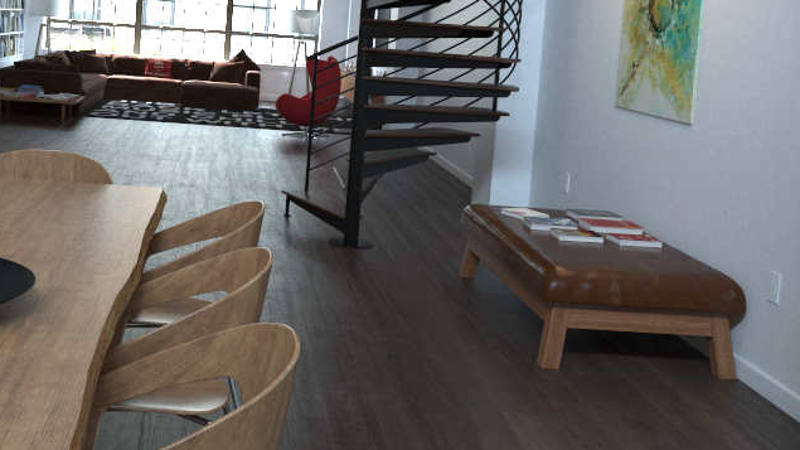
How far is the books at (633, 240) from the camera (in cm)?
561.1
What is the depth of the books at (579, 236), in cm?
562.8
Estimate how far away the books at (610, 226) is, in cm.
594.1
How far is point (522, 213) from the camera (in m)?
6.192
